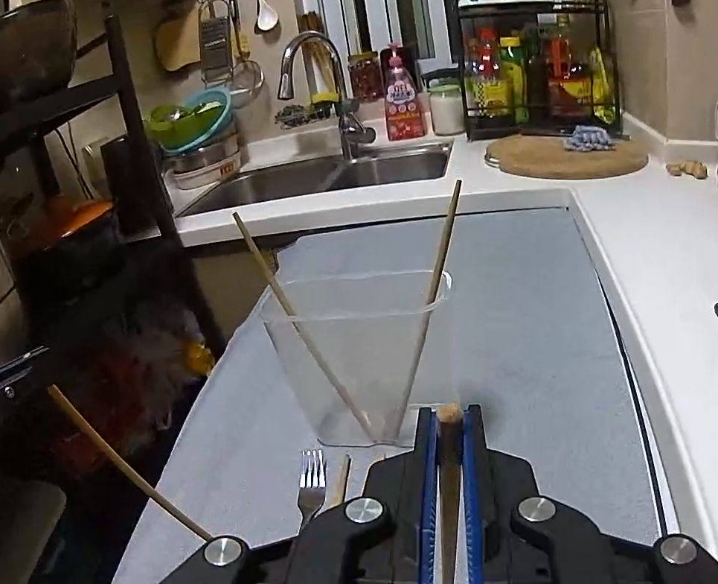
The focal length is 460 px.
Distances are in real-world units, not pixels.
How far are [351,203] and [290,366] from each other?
1.712ft

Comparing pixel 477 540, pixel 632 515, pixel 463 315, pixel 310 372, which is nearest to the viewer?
pixel 477 540

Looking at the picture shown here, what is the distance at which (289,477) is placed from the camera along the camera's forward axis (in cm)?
40.2

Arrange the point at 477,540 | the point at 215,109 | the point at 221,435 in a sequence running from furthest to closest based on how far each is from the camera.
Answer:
the point at 215,109 → the point at 221,435 → the point at 477,540

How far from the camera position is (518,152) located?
886 mm

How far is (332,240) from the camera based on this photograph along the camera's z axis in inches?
32.83

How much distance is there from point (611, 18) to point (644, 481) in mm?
1141

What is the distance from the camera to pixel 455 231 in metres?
0.752

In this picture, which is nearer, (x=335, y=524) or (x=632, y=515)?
(x=335, y=524)

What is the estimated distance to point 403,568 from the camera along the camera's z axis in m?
0.063

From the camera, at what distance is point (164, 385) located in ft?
3.332

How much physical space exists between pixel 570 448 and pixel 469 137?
3.072ft

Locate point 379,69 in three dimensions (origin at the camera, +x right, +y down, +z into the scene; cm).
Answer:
(3.8, -65.5, 124.1)

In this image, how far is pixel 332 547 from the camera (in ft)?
0.213

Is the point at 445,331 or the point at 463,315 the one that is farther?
the point at 463,315

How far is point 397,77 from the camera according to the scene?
1.174 metres

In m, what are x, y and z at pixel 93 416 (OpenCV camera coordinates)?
(-0.548, 0.235, 0.786)

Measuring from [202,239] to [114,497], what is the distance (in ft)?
1.876

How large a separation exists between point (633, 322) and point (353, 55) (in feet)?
3.845

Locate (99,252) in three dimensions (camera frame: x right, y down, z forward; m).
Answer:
(-0.523, -0.082, 0.802)

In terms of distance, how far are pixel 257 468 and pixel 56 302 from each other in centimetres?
64.4

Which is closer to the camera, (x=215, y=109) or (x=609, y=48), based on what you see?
(x=609, y=48)

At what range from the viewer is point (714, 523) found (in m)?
0.195
